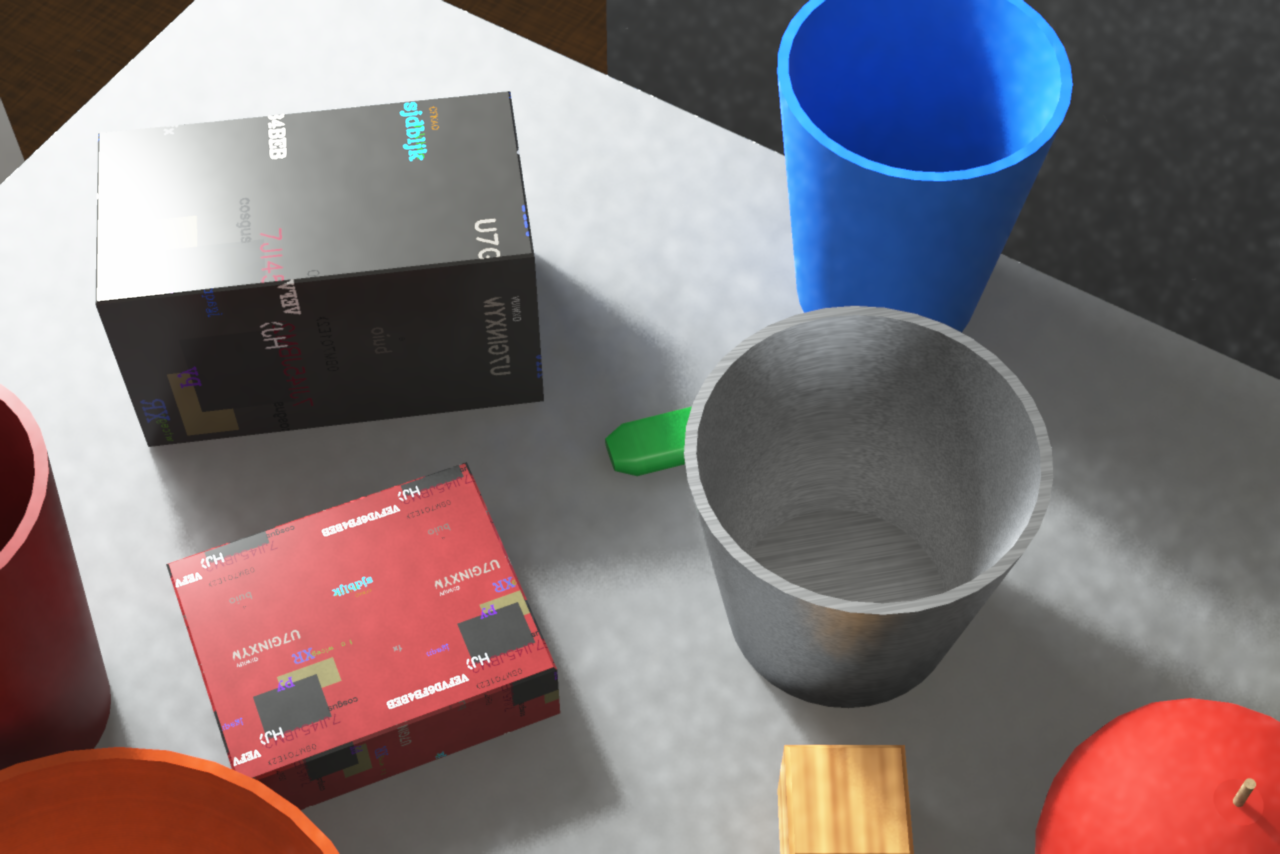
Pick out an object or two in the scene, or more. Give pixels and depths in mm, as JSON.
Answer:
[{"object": "box", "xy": [365, 639], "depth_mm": 514}]

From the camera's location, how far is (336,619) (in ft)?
1.697

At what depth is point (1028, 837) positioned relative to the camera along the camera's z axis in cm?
51.3

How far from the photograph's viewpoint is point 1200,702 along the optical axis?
0.469 metres

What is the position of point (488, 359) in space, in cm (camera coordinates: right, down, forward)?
(-4.4, -2.0, 56.8)

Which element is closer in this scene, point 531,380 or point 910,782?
point 910,782

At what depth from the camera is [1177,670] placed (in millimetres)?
541

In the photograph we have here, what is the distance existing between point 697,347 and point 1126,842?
8.62 inches

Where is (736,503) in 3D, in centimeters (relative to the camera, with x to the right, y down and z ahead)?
(2.6, 2.1, 53.5)

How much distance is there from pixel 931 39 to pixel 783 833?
9.24 inches

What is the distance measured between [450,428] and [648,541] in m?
0.071

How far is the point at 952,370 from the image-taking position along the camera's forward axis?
51.3cm

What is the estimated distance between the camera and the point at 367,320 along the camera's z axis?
54.5cm

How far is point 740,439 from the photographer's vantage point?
52.3cm

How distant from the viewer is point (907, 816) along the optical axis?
0.484 meters

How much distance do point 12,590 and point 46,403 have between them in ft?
0.535

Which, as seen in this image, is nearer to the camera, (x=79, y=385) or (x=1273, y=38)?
(x=79, y=385)

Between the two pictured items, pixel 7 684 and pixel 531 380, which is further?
pixel 531 380
